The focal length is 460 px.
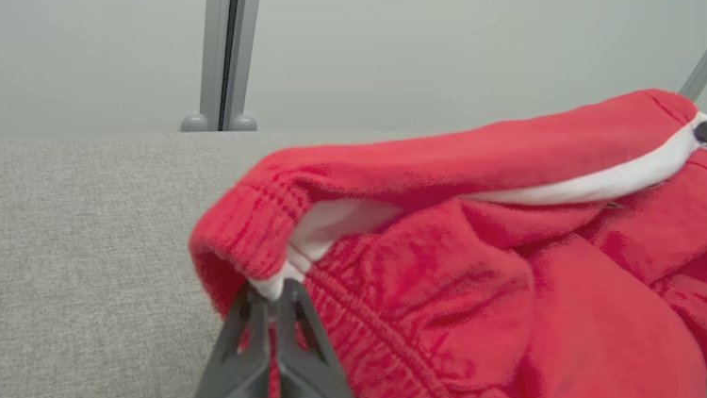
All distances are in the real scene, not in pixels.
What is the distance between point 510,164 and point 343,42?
1.945ft

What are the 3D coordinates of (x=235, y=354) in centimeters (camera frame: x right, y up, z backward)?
(-2.1, -2.8, -7.8)

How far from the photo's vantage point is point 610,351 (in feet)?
0.47

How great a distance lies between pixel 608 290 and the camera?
6.34 inches

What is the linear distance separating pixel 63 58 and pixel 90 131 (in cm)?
9.8

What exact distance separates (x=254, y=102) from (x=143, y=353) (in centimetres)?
56.9

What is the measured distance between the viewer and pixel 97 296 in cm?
16.6

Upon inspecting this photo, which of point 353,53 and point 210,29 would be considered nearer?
point 210,29

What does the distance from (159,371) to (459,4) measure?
730 mm

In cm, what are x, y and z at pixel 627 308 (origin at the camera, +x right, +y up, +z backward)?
(8.9, -3.6, -15.9)

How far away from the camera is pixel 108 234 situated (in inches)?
7.92

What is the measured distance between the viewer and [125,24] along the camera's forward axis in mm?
546

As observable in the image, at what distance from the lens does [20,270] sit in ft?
0.55

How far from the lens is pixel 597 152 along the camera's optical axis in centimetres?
18.1

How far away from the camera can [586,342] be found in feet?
0.45

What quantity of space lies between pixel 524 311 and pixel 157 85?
1.955ft

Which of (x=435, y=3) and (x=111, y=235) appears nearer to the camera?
(x=111, y=235)

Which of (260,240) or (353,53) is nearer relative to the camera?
(260,240)

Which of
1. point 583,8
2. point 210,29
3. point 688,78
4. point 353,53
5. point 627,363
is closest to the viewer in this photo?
point 627,363

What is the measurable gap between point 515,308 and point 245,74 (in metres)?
0.60

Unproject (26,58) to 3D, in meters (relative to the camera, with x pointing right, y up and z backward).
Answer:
(-0.380, 0.167, -0.510)

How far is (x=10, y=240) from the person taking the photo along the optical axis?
182 mm

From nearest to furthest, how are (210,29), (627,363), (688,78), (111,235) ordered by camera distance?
(627,363), (111,235), (210,29), (688,78)
